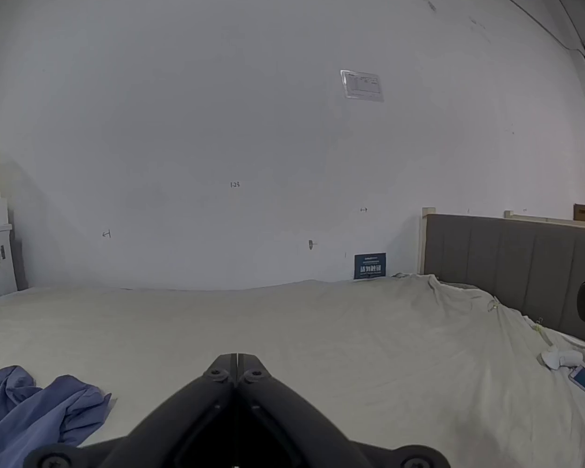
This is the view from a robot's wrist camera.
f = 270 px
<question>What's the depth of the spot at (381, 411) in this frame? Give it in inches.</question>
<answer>15.2 inches</answer>
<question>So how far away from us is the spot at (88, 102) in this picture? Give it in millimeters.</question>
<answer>952 millimeters</answer>
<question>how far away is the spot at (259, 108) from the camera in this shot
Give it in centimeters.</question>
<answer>113.0 centimeters</answer>
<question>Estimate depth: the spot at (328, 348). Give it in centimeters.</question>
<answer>60.9 centimeters</answer>
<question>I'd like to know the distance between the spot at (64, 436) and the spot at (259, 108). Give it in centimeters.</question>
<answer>129.6 centimeters</answer>
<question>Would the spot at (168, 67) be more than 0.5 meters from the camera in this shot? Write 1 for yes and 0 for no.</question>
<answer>1</answer>
